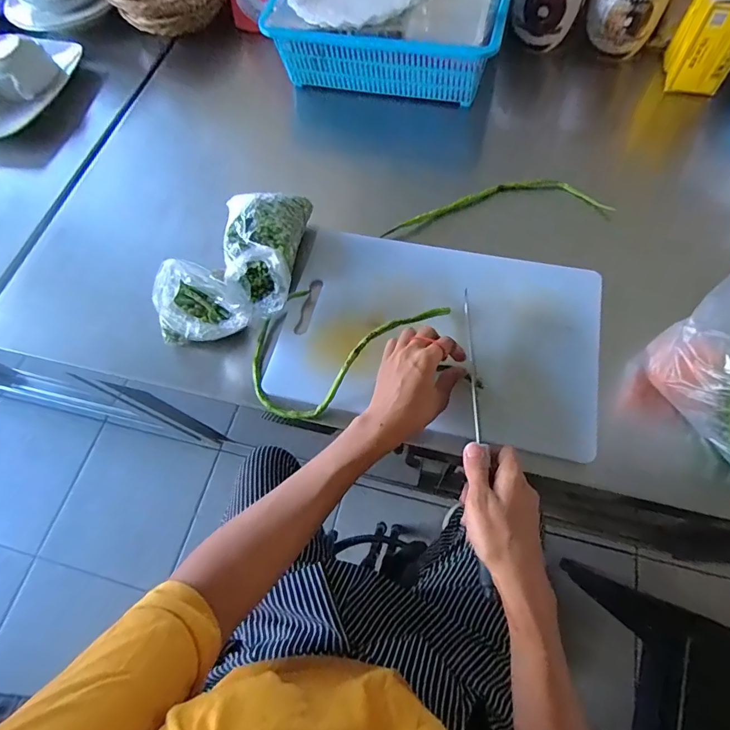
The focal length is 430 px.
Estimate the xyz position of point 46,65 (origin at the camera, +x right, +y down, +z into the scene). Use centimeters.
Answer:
(-50.1, -47.6, 68.6)

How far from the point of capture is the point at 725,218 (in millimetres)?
670

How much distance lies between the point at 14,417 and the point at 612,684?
1921 mm

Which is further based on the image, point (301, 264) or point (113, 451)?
point (113, 451)

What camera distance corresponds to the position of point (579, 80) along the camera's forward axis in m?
0.721

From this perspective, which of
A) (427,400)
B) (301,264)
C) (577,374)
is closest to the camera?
(427,400)

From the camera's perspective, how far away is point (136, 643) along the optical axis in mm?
272

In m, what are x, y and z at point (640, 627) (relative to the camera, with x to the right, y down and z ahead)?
(0.500, 0.471, 0.767)

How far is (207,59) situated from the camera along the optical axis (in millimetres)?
778

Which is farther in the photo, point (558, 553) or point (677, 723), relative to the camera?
point (558, 553)

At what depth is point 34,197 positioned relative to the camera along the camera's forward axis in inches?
24.88

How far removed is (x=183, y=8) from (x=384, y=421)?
78.2 cm

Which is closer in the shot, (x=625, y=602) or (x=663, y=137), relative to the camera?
(x=663, y=137)

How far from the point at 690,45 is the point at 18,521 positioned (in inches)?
76.68

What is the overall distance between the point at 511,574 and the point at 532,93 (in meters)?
0.821

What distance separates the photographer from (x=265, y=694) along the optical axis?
0.246 metres

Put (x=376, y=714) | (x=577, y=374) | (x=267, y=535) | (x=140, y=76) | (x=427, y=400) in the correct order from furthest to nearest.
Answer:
(x=140, y=76)
(x=577, y=374)
(x=427, y=400)
(x=267, y=535)
(x=376, y=714)

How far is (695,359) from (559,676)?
0.922 feet

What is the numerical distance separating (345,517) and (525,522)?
37.73 inches

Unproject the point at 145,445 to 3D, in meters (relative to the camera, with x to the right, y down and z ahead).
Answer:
(-0.712, 0.260, 1.445)

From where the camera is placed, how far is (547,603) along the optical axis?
0.992 feet

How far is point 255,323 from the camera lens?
1.667 ft

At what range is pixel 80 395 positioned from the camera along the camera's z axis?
1379 mm
